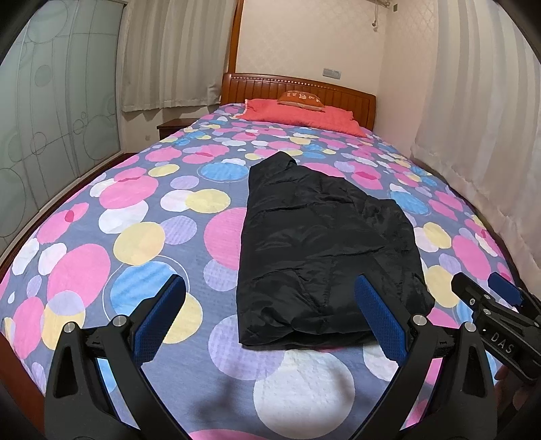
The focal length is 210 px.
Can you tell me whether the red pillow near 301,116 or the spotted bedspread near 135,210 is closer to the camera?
The closer one is the spotted bedspread.
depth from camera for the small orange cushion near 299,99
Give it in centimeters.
I'd estimate 138.2 centimeters.
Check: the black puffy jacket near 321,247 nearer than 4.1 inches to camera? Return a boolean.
False
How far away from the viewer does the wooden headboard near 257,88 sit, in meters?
Its depth is about 1.637 meters.
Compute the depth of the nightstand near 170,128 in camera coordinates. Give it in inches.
I'd estimate 62.5 inches.
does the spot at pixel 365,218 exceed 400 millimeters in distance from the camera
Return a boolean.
False
